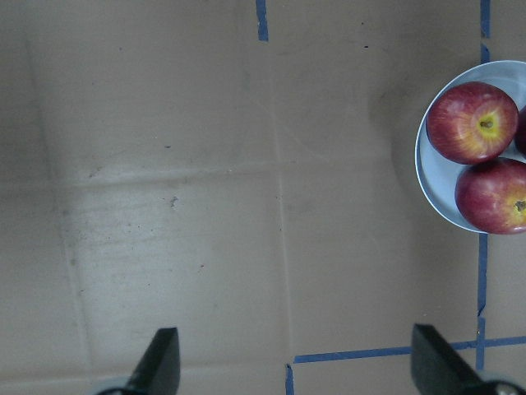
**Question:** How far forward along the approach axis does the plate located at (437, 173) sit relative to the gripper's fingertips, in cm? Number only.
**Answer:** 26.9

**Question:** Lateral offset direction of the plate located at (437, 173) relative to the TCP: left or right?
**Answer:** right

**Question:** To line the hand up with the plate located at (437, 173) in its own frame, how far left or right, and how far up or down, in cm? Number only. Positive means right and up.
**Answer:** (17.6, 5.9)

